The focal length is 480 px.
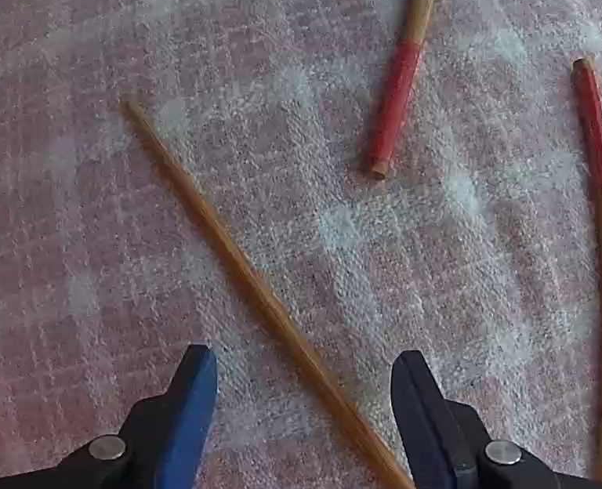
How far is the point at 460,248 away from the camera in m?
0.136

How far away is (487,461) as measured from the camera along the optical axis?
72 mm

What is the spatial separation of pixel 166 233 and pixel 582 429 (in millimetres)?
143

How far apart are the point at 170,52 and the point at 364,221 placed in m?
0.086

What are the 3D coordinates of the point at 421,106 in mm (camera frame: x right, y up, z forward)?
(38, 43, 144)

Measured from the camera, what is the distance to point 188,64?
149 mm

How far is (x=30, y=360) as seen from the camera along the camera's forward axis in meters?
0.135

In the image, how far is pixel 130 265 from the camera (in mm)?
139

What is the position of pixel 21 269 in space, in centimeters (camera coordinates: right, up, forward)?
(-9.2, -0.9, 14.0)

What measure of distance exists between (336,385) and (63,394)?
84mm

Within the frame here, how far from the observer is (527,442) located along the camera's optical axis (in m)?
0.125

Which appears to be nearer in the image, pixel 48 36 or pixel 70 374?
pixel 70 374

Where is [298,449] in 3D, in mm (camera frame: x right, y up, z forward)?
(-1, -58, 128)

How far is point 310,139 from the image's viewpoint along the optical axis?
0.469 feet

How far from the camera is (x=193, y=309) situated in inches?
5.35

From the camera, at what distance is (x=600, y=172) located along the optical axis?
0.134m

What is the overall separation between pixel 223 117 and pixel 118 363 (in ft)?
0.269

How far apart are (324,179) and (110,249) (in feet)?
0.225

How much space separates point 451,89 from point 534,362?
0.089 meters
